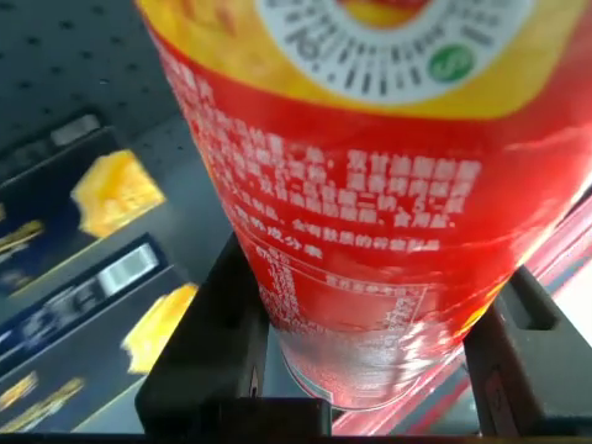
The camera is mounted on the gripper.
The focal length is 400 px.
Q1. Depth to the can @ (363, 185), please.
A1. 42 millimeters

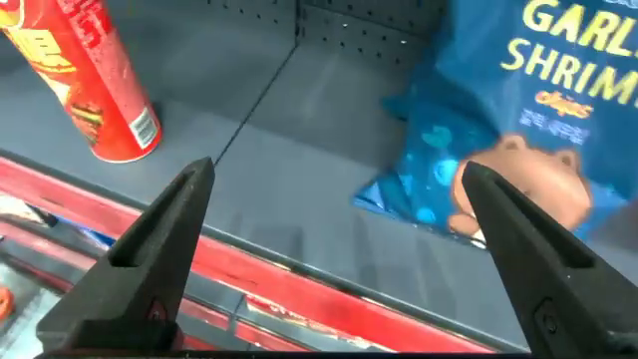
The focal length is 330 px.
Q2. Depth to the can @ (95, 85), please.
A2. 252 millimeters

